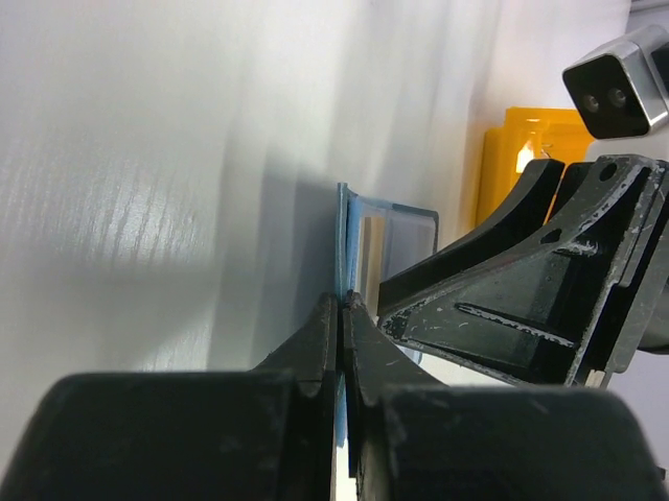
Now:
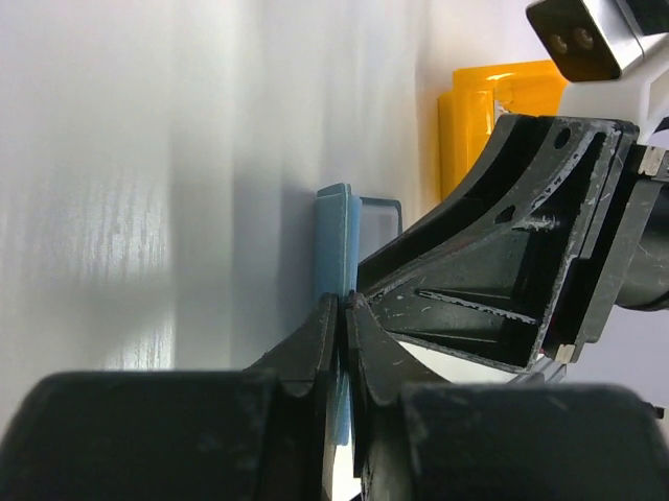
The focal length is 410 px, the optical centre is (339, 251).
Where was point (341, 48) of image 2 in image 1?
[408, 67]
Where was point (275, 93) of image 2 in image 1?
[344, 99]
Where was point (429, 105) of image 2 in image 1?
[476, 137]
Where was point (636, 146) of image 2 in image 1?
out of view
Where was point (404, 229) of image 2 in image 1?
[435, 253]
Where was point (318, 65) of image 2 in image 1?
[386, 80]
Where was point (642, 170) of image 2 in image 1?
out of view
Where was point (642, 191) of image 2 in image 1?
out of view
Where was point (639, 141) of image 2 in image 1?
out of view
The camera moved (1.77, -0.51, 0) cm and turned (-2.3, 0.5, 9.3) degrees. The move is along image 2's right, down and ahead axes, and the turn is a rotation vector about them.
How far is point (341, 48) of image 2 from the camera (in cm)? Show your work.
Match in image 1: (408, 67)
Lens distortion: small
With the camera's turn undone = (408, 67) rotated by (2.3, -0.5, -9.3) degrees = (373, 38)
Parallax in x = 373 - 341 = 32 px
Pixels from centre = 373 - 339 = 34 px
Depth = (focal length · move right - pixels from centre · move ahead) / parallax = (410 · 1.77 - 34 · 0) / 32 = (725.7 - 0) / 32 = 725.7 / 32 = 22.7 cm
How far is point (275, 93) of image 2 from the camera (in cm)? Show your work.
Match in image 1: (344, 99)
Lens distortion: small
With the camera's turn undone = (344, 99) rotated by (2.3, -0.5, -9.3) degrees = (314, 82)
Parallax in x = 314 - 275 = 39 px
Pixels from centre = 314 - 339 = -25 px
Depth = (focal length · move right - pixels from centre · move ahead) / parallax = (410 · 1.77 - (-25) · 0) / 39 = (725.7 - 0) / 39 = 725.7 / 39 = 18.6 cm
